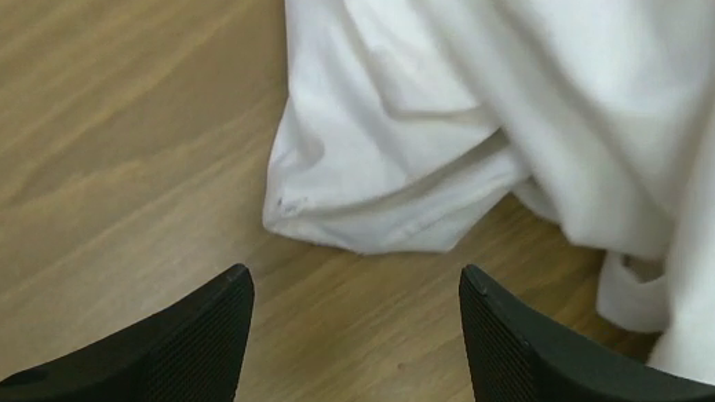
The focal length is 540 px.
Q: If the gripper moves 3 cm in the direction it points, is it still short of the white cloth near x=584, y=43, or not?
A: Yes
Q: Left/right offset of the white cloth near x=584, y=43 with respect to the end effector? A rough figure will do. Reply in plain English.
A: In the left-right direction, the white cloth near x=584, y=43 is displaced from the claw by 7 cm to the right.
